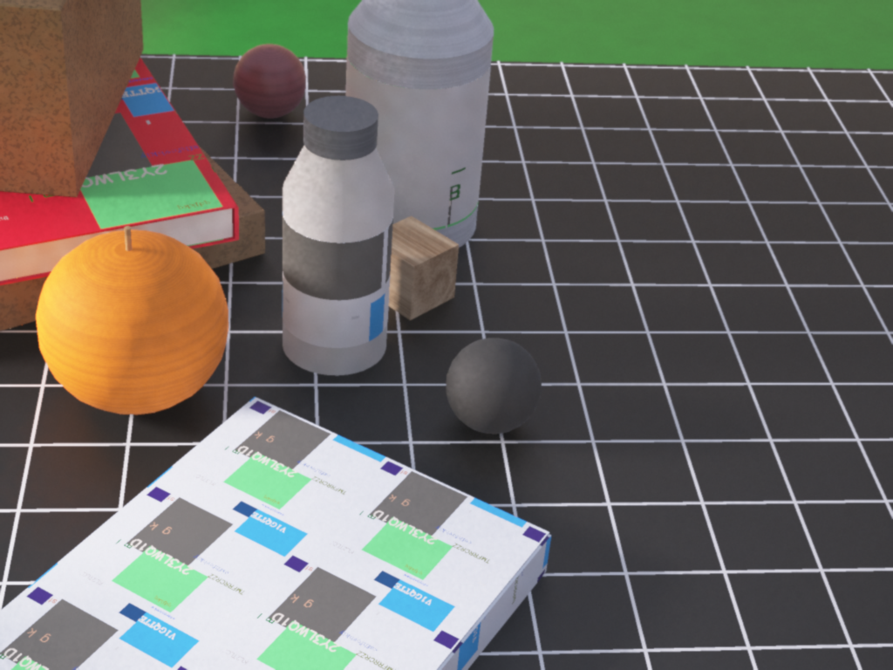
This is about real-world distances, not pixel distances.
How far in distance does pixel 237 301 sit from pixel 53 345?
0.121 metres

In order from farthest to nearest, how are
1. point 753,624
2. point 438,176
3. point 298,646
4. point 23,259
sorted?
point 438,176, point 23,259, point 753,624, point 298,646

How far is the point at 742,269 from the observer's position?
76.0 centimetres

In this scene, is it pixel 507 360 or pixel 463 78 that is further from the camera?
pixel 463 78

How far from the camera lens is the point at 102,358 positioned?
1.961 feet

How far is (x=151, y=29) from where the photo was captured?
8.459 feet

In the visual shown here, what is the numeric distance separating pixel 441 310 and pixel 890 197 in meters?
0.272

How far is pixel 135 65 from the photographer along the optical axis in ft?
2.598

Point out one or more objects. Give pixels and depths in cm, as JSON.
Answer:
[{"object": "block", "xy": [420, 268], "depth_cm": 69.4}]

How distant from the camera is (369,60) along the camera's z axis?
0.696 meters

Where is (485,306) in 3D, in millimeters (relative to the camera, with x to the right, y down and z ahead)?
(18, -13, 720)

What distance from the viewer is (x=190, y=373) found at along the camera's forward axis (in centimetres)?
61.4

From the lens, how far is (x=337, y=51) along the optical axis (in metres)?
2.560

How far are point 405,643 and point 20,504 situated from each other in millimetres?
170

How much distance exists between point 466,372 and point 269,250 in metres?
0.163

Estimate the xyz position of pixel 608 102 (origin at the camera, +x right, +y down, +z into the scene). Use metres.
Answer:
(0.094, -0.134, 0.892)

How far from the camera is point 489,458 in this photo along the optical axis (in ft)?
2.079

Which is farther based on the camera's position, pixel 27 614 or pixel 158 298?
pixel 158 298
